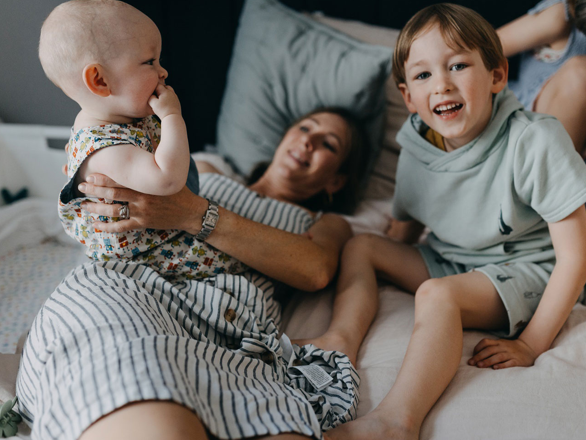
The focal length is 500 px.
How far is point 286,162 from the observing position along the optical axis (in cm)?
142

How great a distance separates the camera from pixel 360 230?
58.1 inches

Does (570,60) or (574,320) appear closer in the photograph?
(574,320)

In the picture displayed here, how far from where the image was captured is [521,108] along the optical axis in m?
1.05

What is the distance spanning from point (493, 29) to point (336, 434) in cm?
85

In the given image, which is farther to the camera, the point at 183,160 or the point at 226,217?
the point at 226,217

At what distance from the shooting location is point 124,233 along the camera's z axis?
0.93 meters

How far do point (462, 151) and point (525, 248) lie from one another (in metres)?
0.26

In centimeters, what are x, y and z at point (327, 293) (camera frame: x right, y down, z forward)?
(9, 18, 124)

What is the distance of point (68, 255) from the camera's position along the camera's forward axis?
148 centimetres

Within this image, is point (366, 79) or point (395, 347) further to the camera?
point (366, 79)

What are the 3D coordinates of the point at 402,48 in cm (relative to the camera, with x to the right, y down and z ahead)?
(23, -36, 105)

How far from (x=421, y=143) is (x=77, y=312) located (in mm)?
811

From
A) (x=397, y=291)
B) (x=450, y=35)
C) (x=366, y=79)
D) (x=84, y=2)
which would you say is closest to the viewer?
(x=84, y=2)

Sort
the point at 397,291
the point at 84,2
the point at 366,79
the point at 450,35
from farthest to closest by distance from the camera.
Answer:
the point at 366,79 > the point at 397,291 > the point at 450,35 > the point at 84,2

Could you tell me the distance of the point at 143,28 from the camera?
2.70 ft

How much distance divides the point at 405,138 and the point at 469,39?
0.29 m

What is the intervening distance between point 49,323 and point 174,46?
3.99 feet

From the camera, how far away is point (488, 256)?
1.14 meters

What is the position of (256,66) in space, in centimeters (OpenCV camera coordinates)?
(-12, -51, 167)

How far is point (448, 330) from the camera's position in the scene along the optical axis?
948 millimetres

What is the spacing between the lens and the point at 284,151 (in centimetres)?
146

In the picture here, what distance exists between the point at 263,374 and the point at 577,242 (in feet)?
2.15
